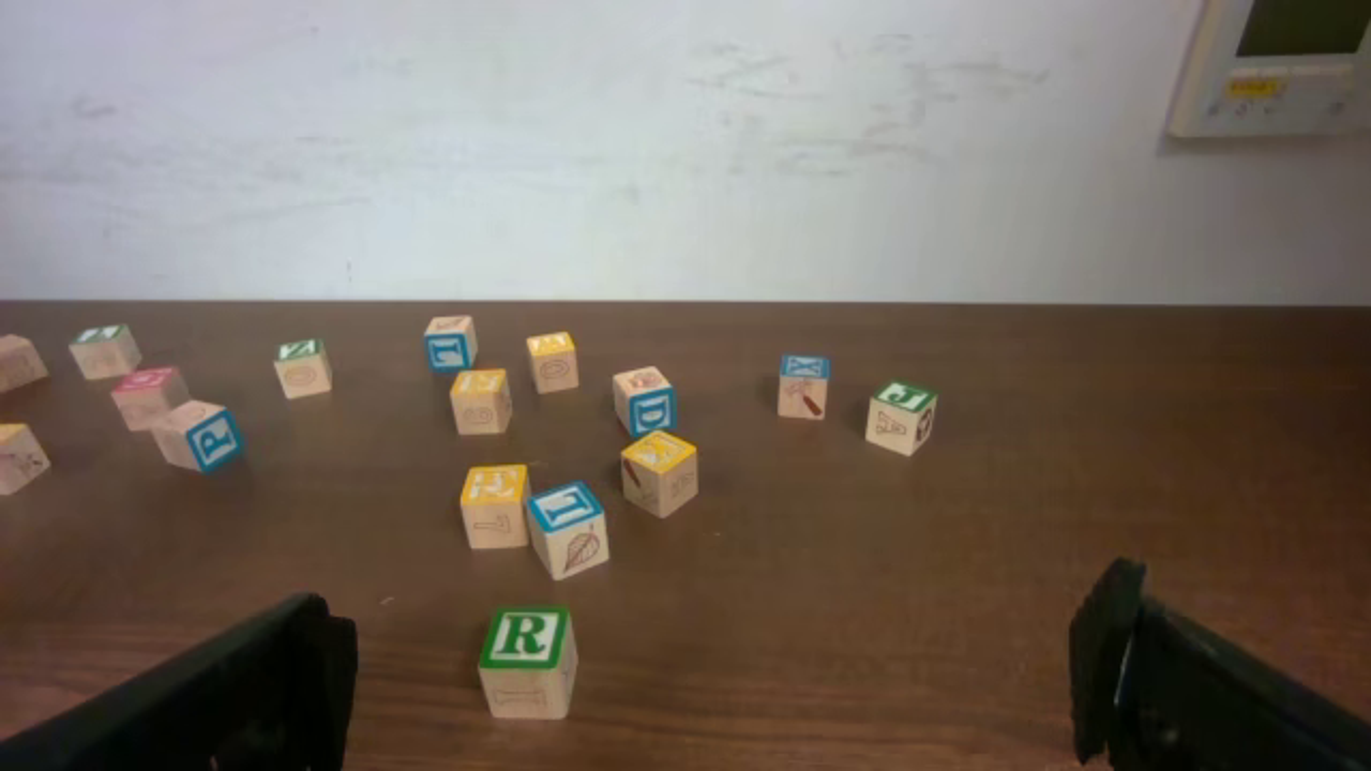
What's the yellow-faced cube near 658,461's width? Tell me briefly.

Probably around 4.1cm.

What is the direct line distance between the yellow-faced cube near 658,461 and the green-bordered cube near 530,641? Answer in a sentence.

That's roughly 12.6cm.

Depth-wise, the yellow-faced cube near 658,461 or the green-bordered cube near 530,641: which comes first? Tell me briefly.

Going with the green-bordered cube.

